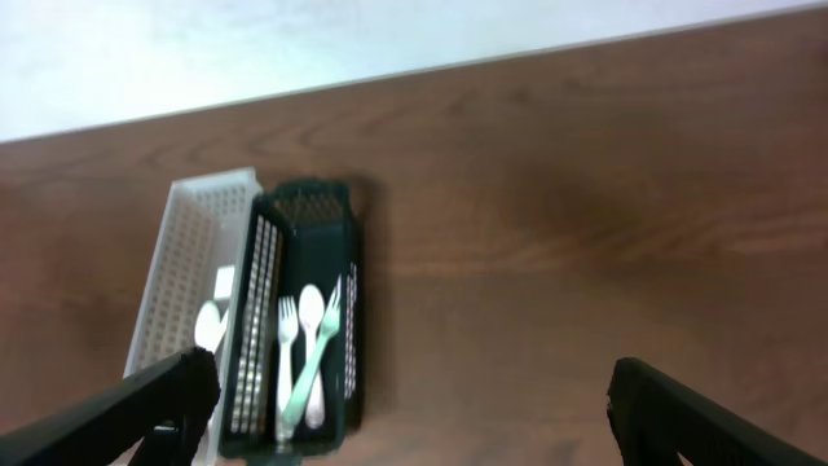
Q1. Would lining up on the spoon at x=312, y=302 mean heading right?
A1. no

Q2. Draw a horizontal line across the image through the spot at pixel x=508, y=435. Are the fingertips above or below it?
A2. The fingertips appear above the spot at pixel x=508, y=435 in the image.

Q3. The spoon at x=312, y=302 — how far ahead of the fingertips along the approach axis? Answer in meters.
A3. 0.362 meters or so.

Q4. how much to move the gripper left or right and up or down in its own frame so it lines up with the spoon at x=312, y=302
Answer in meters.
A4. It's 0.123 meters to the left and 0.224 meters down in the gripper's frame.

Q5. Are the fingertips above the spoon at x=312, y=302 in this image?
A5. No.

